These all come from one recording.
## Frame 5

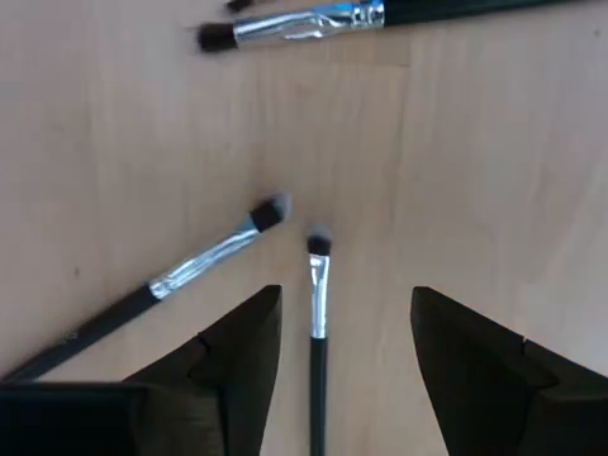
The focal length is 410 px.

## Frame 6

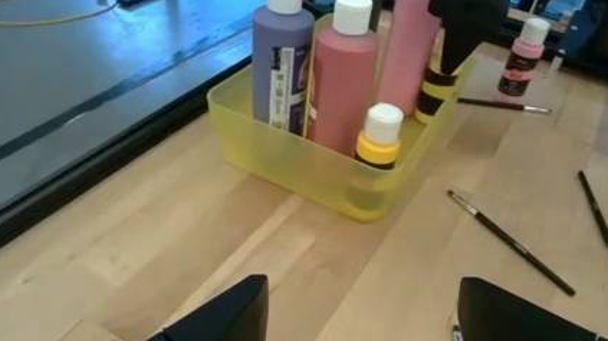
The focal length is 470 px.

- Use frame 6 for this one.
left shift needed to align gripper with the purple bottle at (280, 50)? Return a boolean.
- true
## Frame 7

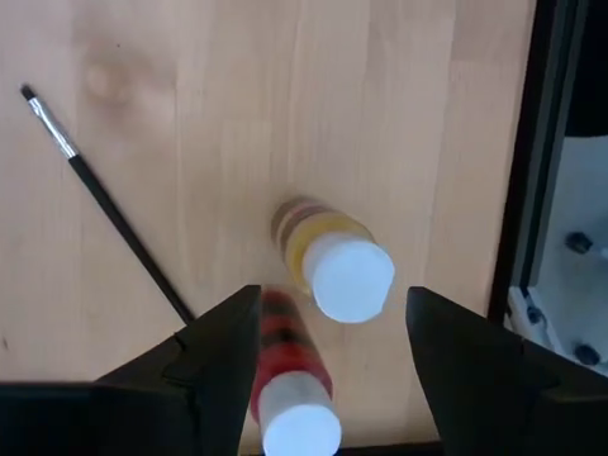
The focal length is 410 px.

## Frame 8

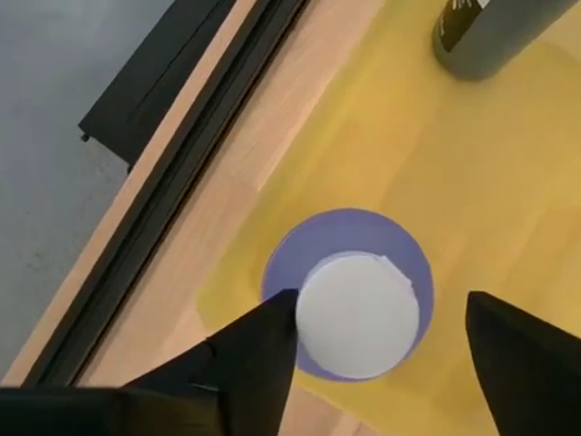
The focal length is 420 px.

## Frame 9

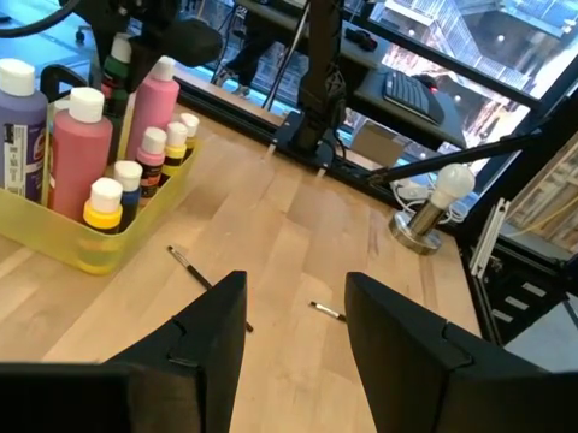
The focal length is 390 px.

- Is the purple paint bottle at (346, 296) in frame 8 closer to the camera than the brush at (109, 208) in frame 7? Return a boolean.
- true
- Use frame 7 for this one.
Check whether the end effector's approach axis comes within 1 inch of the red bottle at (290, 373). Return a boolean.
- false
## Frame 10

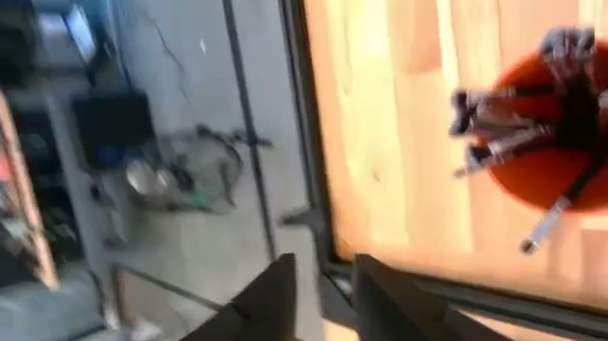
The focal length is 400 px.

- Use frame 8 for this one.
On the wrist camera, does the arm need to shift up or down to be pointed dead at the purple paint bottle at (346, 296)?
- up
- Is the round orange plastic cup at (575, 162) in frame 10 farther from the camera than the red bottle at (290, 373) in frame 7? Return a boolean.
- true
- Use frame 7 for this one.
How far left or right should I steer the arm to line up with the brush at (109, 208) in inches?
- 4.0 inches left
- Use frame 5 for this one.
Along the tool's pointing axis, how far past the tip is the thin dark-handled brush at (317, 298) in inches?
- about 1.1 inches
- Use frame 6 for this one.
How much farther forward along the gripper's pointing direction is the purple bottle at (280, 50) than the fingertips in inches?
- about 11.5 inches
